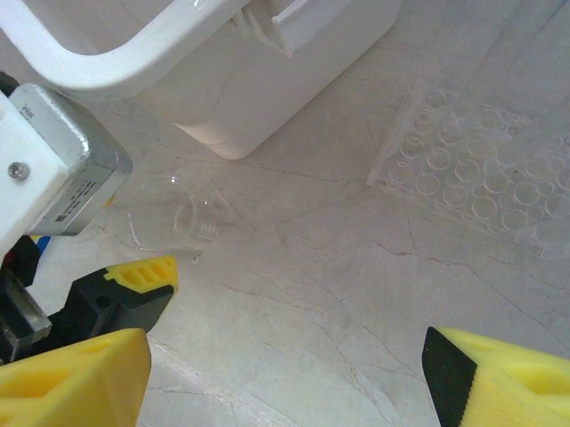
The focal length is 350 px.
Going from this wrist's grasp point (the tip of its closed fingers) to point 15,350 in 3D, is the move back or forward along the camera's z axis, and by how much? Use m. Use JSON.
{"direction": "forward", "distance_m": 0.034}

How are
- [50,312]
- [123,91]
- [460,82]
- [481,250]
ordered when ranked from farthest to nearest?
[50,312], [460,82], [481,250], [123,91]

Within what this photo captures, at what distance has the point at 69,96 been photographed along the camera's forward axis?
12.5 centimetres

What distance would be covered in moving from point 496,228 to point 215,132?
0.205m

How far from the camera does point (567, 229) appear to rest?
0.211 m

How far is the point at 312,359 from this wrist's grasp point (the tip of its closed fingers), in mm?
177

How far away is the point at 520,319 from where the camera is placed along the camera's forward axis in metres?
0.236

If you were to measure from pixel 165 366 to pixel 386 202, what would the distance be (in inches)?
8.33

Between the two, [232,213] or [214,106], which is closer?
[214,106]

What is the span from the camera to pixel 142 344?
90mm

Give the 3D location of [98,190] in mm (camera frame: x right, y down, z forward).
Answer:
(-65, -9, 125)

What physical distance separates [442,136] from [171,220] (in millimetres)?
215

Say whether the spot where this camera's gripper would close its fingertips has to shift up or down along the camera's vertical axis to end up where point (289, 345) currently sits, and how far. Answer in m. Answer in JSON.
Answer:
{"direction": "down", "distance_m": 0.062}

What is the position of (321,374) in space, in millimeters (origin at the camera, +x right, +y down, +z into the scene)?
(30, 115, 251)

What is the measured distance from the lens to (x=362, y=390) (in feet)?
0.803

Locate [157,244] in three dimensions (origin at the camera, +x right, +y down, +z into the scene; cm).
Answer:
(-10.2, 2.4, 28.8)

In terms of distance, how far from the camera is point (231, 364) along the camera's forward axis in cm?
26.2

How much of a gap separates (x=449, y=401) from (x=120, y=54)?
0.460 ft

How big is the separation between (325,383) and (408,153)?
6.78 inches

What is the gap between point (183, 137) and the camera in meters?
0.301

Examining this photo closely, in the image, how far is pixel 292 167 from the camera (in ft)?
0.920

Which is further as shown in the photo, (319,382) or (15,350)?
(319,382)

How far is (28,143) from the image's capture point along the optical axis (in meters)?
0.108

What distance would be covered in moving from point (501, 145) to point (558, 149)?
33 mm

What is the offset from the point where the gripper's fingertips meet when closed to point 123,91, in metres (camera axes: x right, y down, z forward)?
(-0.056, -0.078, 0.028)

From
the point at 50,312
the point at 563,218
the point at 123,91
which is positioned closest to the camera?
the point at 123,91
